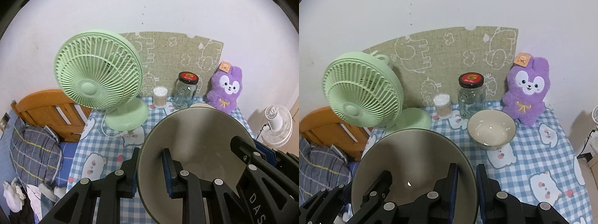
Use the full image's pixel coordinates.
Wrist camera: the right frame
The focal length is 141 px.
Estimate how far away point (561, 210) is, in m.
0.253
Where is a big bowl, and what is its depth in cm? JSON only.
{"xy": [412, 158], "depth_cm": 14.6}
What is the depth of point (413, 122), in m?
0.442
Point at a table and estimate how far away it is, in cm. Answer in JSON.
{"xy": [536, 158], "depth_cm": 35.6}
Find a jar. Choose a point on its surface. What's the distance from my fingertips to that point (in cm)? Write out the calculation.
Where the fingertips would meet: pixel (467, 171), depth ≈ 12.9 cm
Jar: pixel (472, 97), depth ≈ 38.4 cm
Ahead = object depth - fingertip depth = 38.4 - 12.9 = 25.5 cm
Right of the fingertips ≈ 1.5 cm
Down from the fingertips ≈ -13.5 cm
Straight-line distance = √(ahead² + right² + down²) = √(25.5² + 1.5² + (-13.5)²) = 28.9 cm
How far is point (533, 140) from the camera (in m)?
0.395
